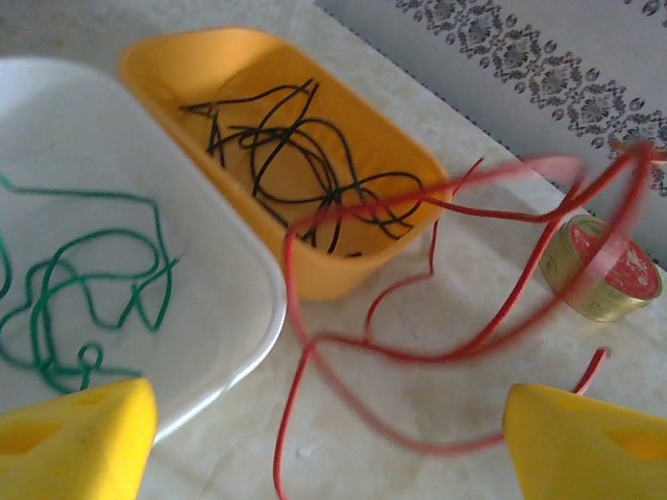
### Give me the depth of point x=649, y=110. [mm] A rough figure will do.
It's 459 mm away.

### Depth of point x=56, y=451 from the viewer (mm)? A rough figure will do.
It's 63 mm away.

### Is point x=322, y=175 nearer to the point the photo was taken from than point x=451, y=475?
Nope

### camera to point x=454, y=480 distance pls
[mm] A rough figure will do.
Roughly 243 mm from the viewpoint.

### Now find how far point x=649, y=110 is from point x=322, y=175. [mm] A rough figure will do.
Roughly 392 mm.

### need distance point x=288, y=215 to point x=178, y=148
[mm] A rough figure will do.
Looks like 105 mm.

